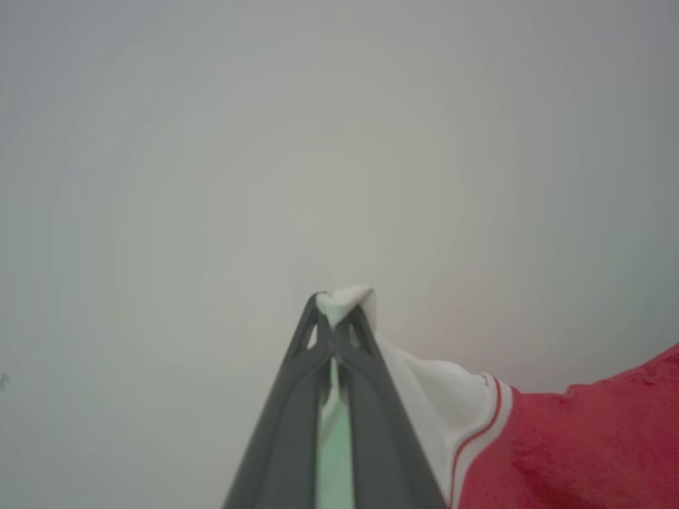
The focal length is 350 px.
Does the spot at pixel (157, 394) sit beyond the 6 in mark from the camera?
yep
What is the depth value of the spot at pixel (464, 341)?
9.6 in
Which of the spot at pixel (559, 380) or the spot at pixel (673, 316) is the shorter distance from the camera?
the spot at pixel (559, 380)
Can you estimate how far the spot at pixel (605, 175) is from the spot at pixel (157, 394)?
16.3 in
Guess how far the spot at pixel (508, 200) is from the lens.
11.8 in
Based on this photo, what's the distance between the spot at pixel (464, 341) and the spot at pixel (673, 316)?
8.8 in
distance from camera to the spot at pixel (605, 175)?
12.4 in
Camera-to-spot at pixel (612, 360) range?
11.2 in
